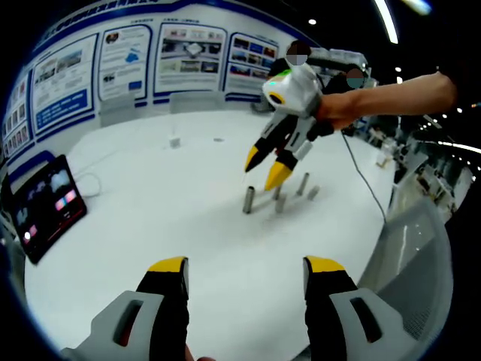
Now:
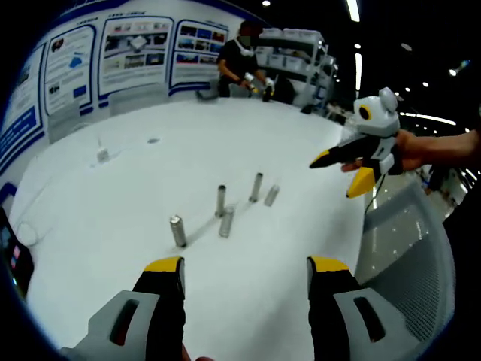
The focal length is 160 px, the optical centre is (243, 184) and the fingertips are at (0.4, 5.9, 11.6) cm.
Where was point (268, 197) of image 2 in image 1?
[310, 194]
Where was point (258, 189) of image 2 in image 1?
[304, 185]
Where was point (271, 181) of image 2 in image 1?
[314, 182]
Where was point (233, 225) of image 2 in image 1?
[283, 209]
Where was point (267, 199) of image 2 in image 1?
[309, 196]
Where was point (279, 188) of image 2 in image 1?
[319, 189]
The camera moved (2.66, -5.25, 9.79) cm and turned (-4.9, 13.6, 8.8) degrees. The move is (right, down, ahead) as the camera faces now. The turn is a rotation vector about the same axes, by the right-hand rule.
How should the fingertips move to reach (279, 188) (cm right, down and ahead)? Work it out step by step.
In image 1: (319, 189)
Lens distortion: small
Without the rotation = (319, 189) rotated by (4.9, -13.6, -8.8) degrees = (276, 167)
Parallax in y = 167 - 188 = -21 px
Pixels from centre = 167 - 184 = -17 px
Depth = (focal length * move down - pixels from centre * move ahead) / parallax = (160 * (-5.25) - (-17) * 9.79) / (-21) = (-840 - (-166.43)) / (-21) = -673.57 / (-21) = 32.1 cm
Right of the camera = (x - centre x) * depth / focal length = (279 - 243) * 32.1 / 160 = 7.2 cm
Down from the camera = (y - centre y) * depth / focal length = (188 - 184) * 32.1 / 160 = 0.8 cm
Offset = (right, down, depth) - fingertips = (7.2, 0.8, 32.1) - (0.4, 5.9, 11.6) = (6.8, -5.1, 20.5) cm
Between the fingers? no
